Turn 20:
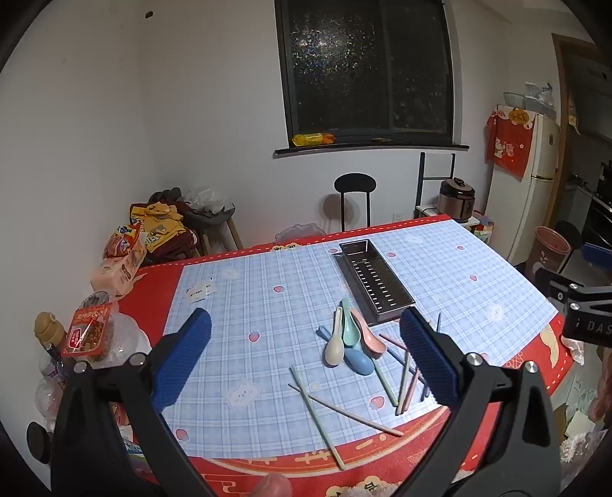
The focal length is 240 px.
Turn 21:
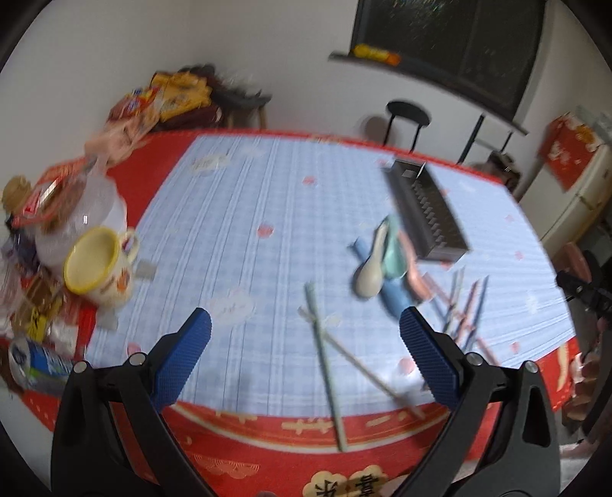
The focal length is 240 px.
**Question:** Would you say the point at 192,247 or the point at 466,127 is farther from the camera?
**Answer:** point at 466,127

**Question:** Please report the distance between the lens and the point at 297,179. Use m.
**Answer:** 0.47

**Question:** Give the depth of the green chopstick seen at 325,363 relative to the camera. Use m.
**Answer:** 0.26

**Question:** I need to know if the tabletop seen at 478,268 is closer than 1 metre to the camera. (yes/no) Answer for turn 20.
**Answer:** yes

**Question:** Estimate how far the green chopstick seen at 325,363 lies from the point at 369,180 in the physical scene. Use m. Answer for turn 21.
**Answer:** 0.40

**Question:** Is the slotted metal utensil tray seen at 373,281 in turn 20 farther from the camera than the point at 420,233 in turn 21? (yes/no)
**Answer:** yes

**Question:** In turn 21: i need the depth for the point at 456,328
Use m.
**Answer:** 0.30

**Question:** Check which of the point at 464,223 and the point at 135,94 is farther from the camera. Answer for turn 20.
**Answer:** point at 464,223

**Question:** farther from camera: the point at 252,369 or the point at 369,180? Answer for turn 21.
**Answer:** point at 369,180

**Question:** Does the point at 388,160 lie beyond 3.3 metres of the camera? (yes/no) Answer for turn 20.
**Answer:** no

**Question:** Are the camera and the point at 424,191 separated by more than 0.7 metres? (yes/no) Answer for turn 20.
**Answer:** yes

